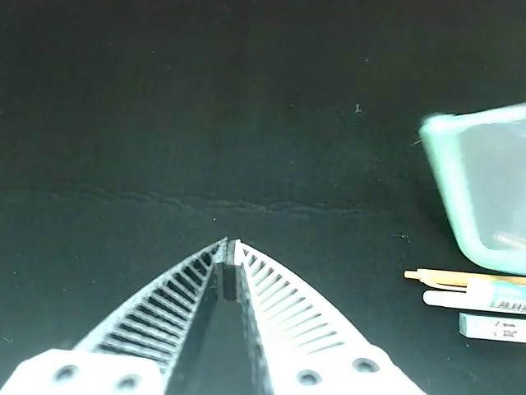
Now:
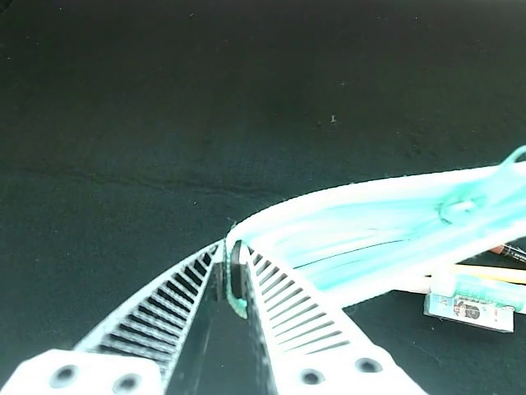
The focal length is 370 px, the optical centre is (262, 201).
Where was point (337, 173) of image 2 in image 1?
[365, 176]
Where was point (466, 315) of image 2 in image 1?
[504, 334]
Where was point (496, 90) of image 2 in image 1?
out of view
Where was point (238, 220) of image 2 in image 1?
[261, 235]
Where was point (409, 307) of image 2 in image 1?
[446, 326]
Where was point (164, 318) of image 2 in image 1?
on the gripper
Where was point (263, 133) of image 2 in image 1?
[279, 131]
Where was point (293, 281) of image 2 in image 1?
on the gripper
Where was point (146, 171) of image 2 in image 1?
[158, 184]
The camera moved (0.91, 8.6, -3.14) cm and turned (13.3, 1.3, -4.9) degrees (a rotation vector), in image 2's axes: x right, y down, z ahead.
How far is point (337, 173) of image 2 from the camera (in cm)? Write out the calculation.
Match in image 1: (365, 176)
Lens distortion: small
With the camera's turn undone = (365, 176) rotated by (-13.3, -1.3, 4.9) degrees = (355, 271)
Shift in y = 271 − 173 = 98 px
Pixels from centre = 271 − 201 = 70 px
Depth = (focal length × move down − pixels from centre × move ahead) ÷ shift = (370 × 8.6 − 70 × (-3.14)) ÷ 98 = (3182 − (-219.8)) ÷ 98 = 3401.8 ÷ 98 = 34.7 cm
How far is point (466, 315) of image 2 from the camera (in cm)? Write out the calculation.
Match in image 1: (504, 334)
Lens distortion: small
With the camera's turn undone = (504, 334) rotated by (-13.3, -1.3, 4.9) degrees = (505, 462)
Shift in y = 462 − 315 = 147 px
Pixels from centre = 462 − 201 = 261 px
Depth = (focal length × move down − pixels from centre × move ahead) ÷ shift = (370 × 8.6 − 261 × (-3.14)) ÷ 147 = (3182 − (-819.54)) ÷ 147 = 4001.54 ÷ 147 = 27.2 cm
